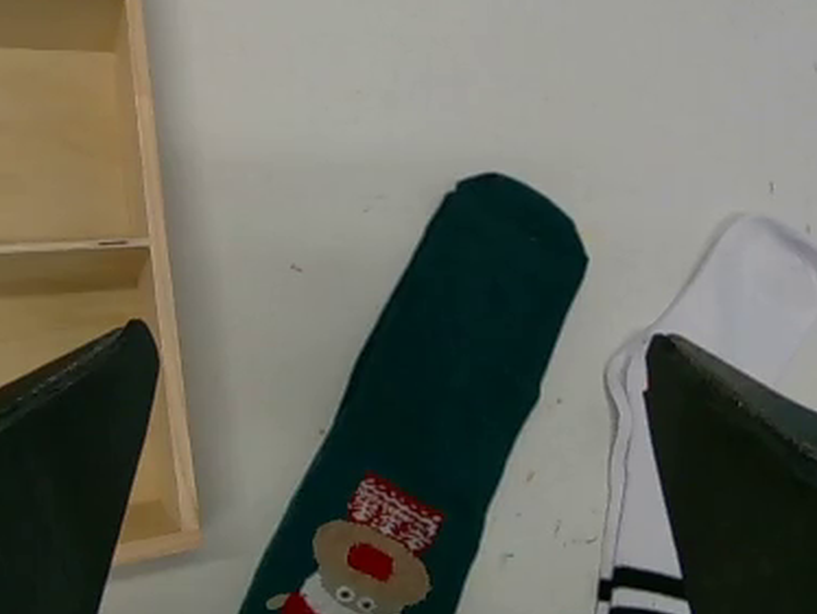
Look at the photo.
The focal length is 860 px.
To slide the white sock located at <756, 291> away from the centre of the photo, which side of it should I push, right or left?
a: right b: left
b
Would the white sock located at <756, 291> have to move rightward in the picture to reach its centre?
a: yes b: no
b
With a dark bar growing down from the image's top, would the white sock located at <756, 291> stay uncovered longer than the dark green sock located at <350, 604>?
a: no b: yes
a
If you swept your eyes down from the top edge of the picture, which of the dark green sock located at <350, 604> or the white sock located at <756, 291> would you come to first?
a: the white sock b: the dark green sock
a
